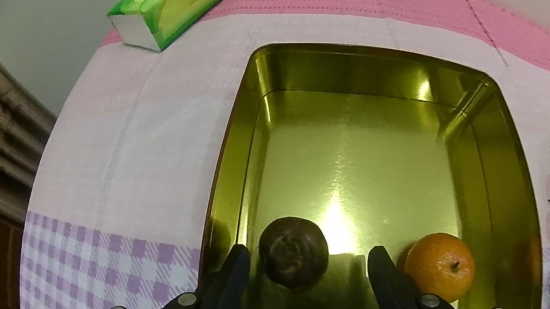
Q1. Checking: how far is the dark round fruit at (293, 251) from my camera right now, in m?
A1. 0.124 m.

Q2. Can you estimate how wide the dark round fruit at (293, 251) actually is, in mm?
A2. 35 mm.

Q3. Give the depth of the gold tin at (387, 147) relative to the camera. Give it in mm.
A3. 170 mm.

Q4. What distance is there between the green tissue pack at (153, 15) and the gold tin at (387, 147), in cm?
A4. 25.7 cm.

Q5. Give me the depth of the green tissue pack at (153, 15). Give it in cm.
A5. 17.9 cm.

